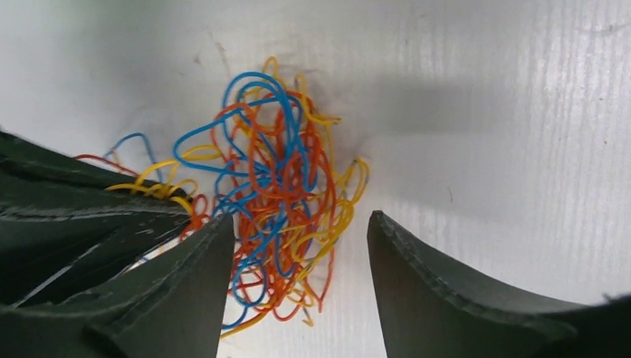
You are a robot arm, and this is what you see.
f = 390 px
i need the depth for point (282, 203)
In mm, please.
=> around 187 millimeters
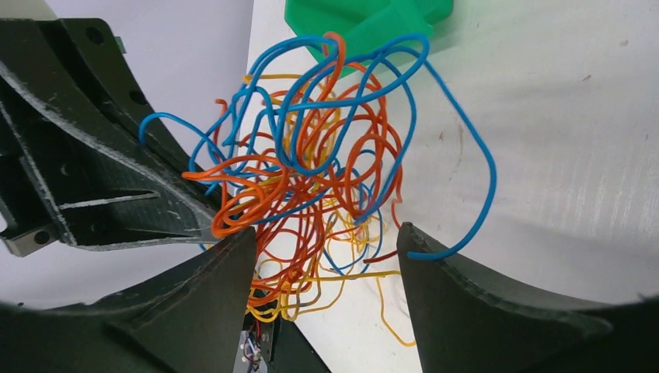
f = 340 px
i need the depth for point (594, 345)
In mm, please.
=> around 42 millimeters
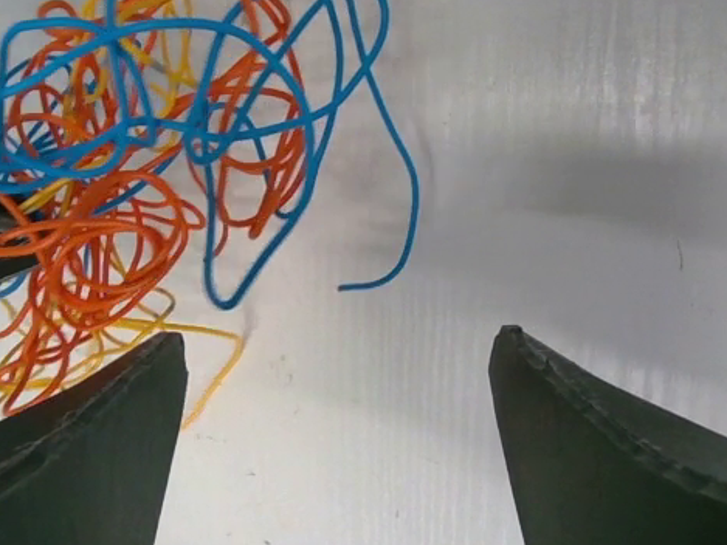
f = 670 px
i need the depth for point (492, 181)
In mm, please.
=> around 184 millimeters
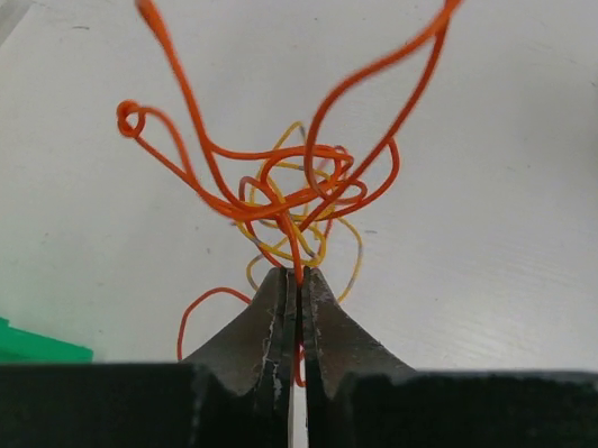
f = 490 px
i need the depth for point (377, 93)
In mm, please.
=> around 344 millimeters
